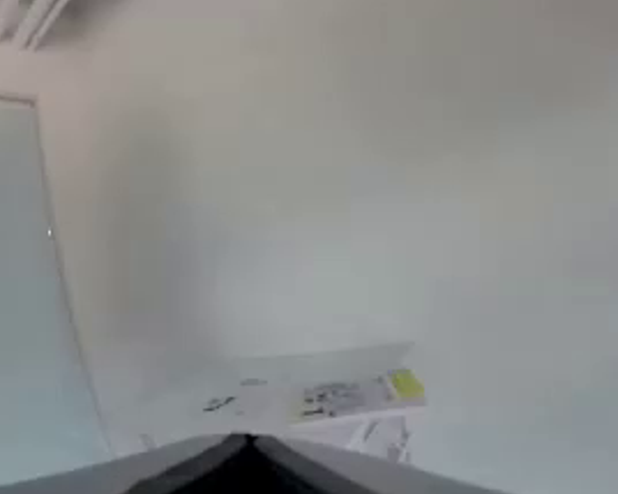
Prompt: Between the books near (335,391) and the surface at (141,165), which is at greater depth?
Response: It would be the surface at (141,165).

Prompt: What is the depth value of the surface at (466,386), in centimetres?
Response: It's 85.9 centimetres away.

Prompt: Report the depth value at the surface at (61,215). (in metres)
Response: The surface at (61,215) sits about 1.483 metres away.

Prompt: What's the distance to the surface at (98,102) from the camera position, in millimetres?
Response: Roughly 1622 millimetres.

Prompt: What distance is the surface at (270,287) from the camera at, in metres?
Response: Around 1.148 metres.

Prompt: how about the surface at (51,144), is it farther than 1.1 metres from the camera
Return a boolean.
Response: true

